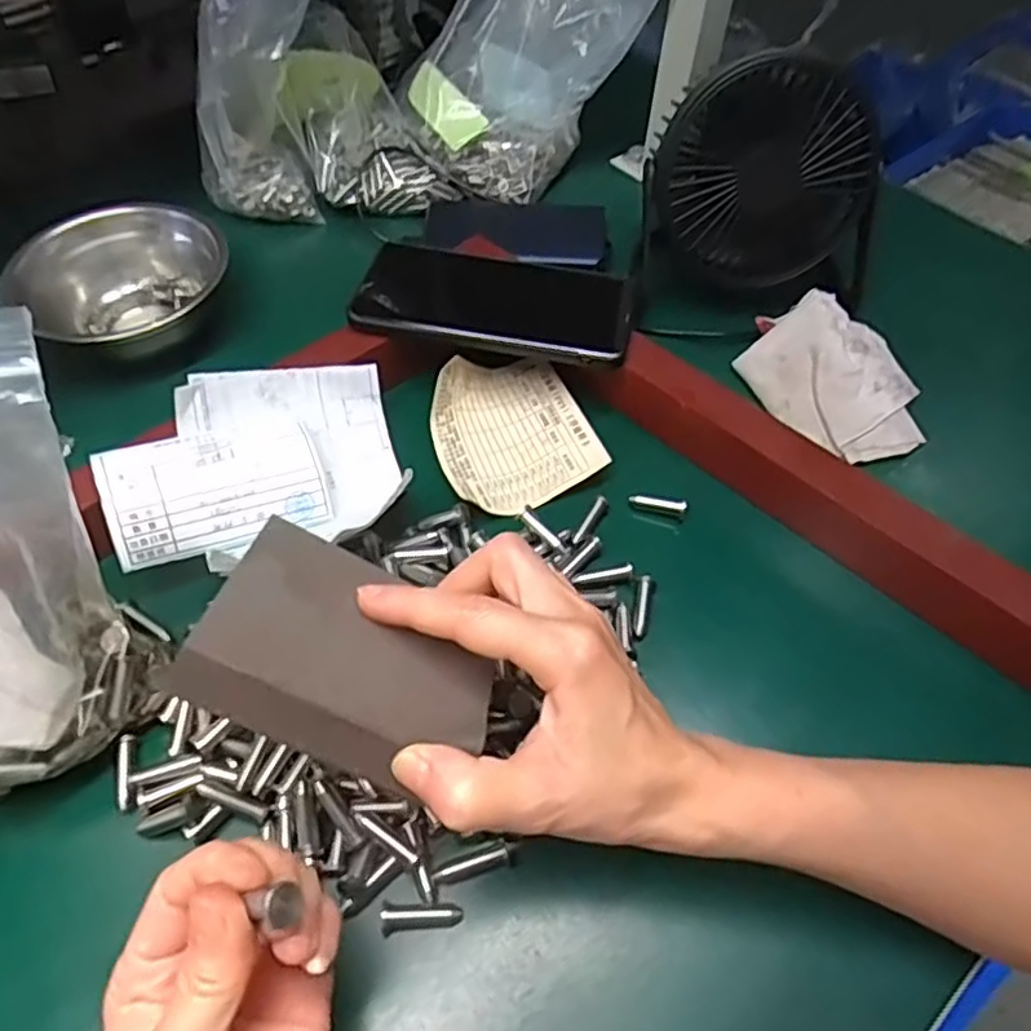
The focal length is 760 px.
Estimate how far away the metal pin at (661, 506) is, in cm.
40.5
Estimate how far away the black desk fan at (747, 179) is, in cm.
46.5
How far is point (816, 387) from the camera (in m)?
0.453
